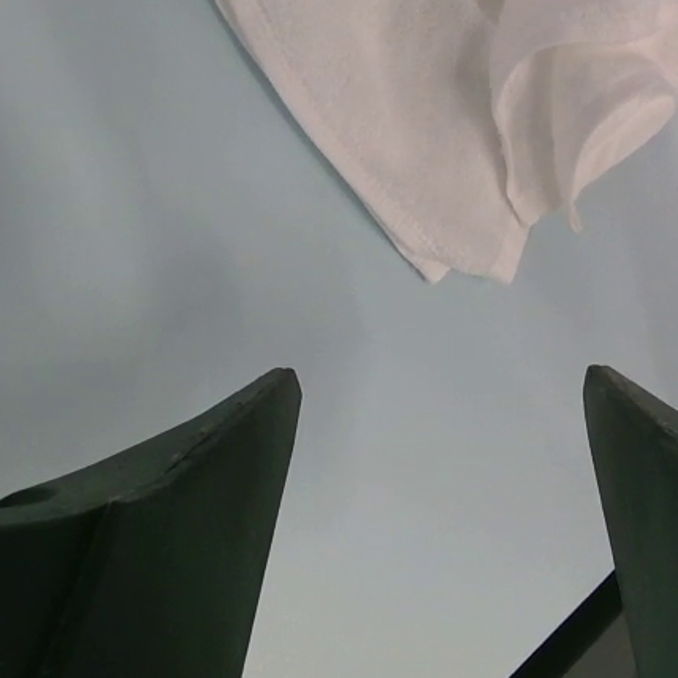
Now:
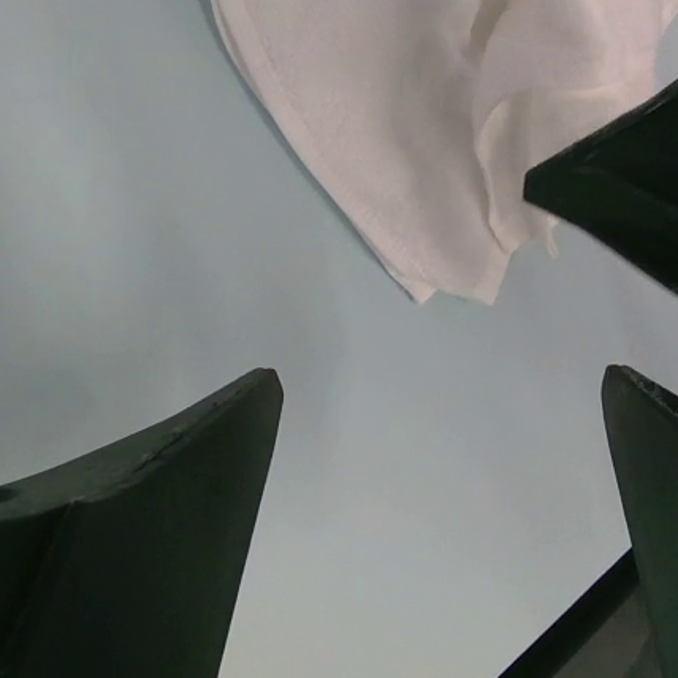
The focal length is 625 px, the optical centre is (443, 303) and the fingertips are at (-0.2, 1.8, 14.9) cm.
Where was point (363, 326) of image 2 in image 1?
[374, 311]
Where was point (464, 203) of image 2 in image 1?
[480, 173]
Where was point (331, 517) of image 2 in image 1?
[347, 514]
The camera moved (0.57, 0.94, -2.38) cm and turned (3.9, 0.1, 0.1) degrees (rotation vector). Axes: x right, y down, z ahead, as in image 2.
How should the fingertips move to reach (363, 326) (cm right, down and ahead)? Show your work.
In image 1: (374, 311)
Lens distortion: small
With the camera's turn undone = (374, 311) rotated by (-3.9, -0.1, -0.1) degrees = (373, 354)
Parallax in y = 354 - 326 = 28 px
Pixels from centre = 354 - 303 = 51 px
Depth = (focal length * move down - pixels from centre * move ahead) / parallax = (625 * 0.94 - 51 * (-2.38)) / 28 = (587.5 - (-121.38)) / 28 = 708.88 / 28 = 25.3 cm
Right of the camera = (x - centre x) * depth / focal length = (363 - 443) * 25.3 / 625 = -3.2 cm
Down from the camera = (y - centre y) * depth / focal length = (326 - 303) * 25.3 / 625 = 0.9 cm
From the fingertips = (right, down, depth) - fingertips = (-3.2, 0.9, 25.3) - (-0.2, 1.8, 14.9) = (-3.0, -0.9, 10.4) cm
If I closed now, would that point be between the fingertips? no
